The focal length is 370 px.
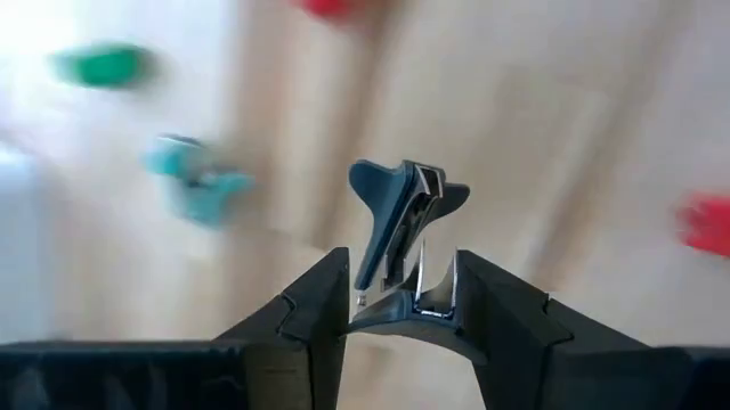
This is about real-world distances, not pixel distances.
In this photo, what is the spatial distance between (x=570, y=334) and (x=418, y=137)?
11.9 cm

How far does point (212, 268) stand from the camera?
9.37 inches

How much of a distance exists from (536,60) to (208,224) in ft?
0.64

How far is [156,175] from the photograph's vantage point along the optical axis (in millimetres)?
236

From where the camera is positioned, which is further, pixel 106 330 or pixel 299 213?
pixel 106 330

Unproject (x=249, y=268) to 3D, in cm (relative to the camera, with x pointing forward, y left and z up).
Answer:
(22.6, 7.2, -3.7)

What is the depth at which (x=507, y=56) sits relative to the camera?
0.15 metres

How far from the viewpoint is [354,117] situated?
0.579 ft

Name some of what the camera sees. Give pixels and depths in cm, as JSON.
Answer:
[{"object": "dark blue staple remover", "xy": [392, 211], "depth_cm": 10.5}]

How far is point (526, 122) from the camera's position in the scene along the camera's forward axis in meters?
0.15

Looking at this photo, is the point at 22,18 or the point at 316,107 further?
the point at 22,18

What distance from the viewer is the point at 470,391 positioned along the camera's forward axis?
0.19 meters

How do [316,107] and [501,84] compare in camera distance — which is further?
[316,107]

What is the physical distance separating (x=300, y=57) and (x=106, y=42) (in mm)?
139

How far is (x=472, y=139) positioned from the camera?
0.16 m

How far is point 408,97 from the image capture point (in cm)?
16.4

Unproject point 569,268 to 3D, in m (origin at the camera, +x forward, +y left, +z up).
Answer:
(0.156, -0.086, -0.026)

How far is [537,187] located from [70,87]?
296 millimetres
